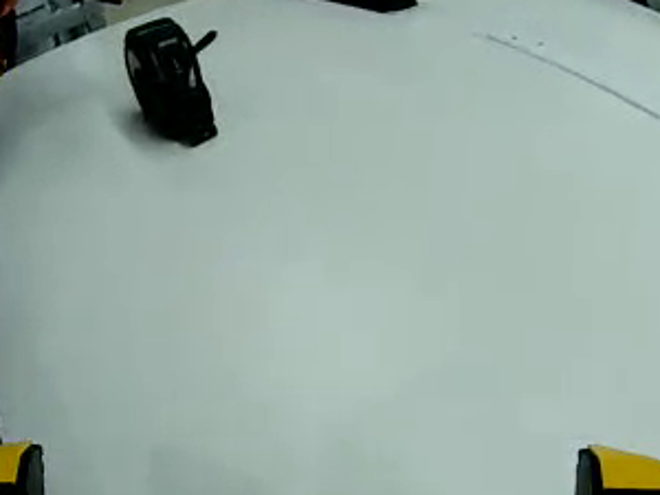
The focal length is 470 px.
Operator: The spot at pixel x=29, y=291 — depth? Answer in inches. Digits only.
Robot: 9.3
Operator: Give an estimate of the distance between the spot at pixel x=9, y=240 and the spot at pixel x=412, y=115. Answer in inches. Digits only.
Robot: 12.2
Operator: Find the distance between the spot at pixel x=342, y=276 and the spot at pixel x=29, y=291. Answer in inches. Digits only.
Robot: 7.3
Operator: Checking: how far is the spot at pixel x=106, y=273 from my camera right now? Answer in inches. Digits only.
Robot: 9.7
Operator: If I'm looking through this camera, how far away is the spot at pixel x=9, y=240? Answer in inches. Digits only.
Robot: 10.4
